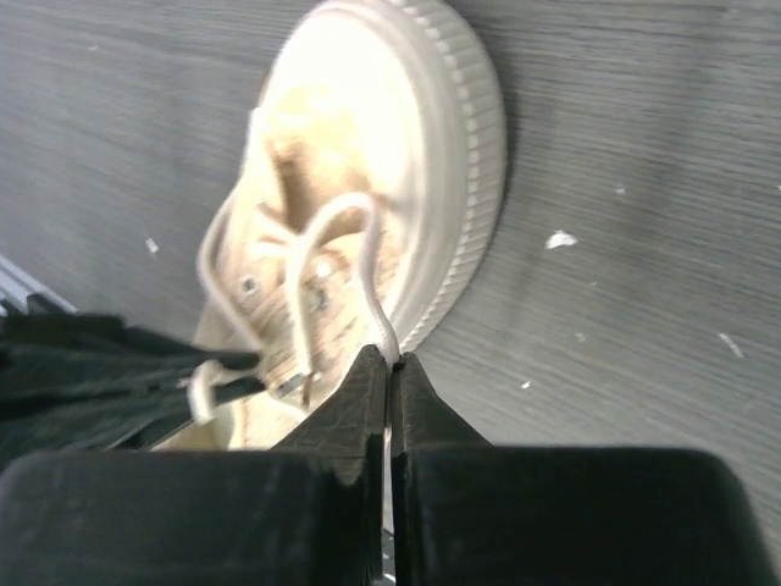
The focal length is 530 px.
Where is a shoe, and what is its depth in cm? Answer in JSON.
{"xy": [348, 237], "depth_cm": 18.8}
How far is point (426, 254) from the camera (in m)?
0.18
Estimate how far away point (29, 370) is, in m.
0.17
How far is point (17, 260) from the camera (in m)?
0.50
